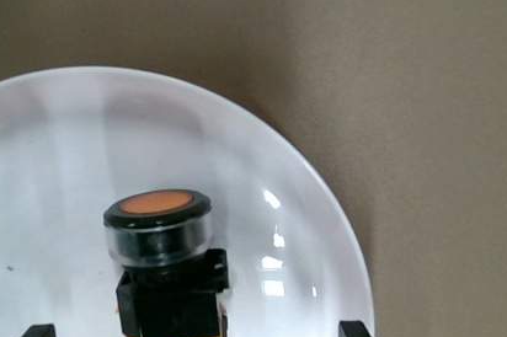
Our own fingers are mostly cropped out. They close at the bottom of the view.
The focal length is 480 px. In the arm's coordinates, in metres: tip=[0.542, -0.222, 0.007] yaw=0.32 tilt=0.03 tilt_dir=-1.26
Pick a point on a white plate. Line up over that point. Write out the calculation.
White plate: at (17, 167)
Spot straight below the gripper: (198, 330)
Error right in the picture ≈ -0.063 m
Error up in the picture ≈ 0.056 m
Picture right, in the arm's axes = (cos(yaw), sin(yaw)) = (cos(0.32), sin(0.32)) = (0.949, 0.315)
Picture up, in the arm's axes = (-sin(yaw), cos(yaw)) = (-0.315, 0.949)
Move = error right × picture right + error up × picture up = -0.063 × (0.949, 0.315) + 0.056 × (-0.315, 0.949) = (-0.077, 0.033) m
New position = tip + move = (0.542, -0.222) + (-0.077, 0.033) = (0.465, -0.189) m
Length of the move = √((-0.077)² + 0.033²) = 0.084 m
Lined up already (within 0.02 m)? 0.084 ≥ 0.02, so no
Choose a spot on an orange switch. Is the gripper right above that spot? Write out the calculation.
Orange switch: at (164, 284)
Spot straight below the gripper: (198, 330)
Error right in the picture ≈ -0.010 m
Error up in the picture ≈ 0.021 m
Picture right, in the arm's axes = (cos(yaw), sin(yaw)) = (cos(0.32), sin(0.32)) = (0.949, 0.315)
Picture up, in the arm's axes = (-sin(yaw), cos(yaw)) = (-0.315, 0.949)
Move = error right × picture right + error up × picture up = -0.010 × (0.949, 0.315) + 0.021 × (-0.315, 0.949) = (-0.016, 0.017) m
New position = tip + move = (0.542, -0.222) + (-0.016, 0.017) = (0.526, -0.205) m
Length of the move = √((-0.016)² + 0.017²) = 0.023 m
Lined up (within 0.02 m)? 0.023 ≥ 0.02, so no
